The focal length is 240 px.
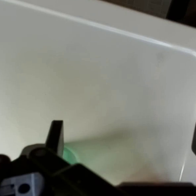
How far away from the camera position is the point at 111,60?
37.0 cm

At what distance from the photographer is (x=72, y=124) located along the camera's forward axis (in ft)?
1.18

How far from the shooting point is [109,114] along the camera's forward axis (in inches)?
14.58

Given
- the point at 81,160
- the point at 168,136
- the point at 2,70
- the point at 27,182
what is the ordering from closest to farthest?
the point at 27,182 → the point at 2,70 → the point at 81,160 → the point at 168,136

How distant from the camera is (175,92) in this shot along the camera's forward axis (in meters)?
0.39

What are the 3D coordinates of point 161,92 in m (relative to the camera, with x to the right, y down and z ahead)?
(0.099, -0.008, 0.385)

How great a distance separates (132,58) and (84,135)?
0.452 feet

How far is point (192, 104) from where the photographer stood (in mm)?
394

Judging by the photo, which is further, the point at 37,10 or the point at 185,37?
the point at 185,37

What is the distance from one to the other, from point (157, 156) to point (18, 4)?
309 mm

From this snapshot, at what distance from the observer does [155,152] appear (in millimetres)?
385

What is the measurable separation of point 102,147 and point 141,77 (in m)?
0.12

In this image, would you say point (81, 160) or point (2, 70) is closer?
point (2, 70)

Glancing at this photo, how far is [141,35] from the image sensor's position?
1.235 ft

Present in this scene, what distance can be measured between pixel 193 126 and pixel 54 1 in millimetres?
288

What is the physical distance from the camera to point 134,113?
0.38m

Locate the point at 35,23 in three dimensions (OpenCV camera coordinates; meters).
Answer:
(-0.091, -0.108, 0.348)
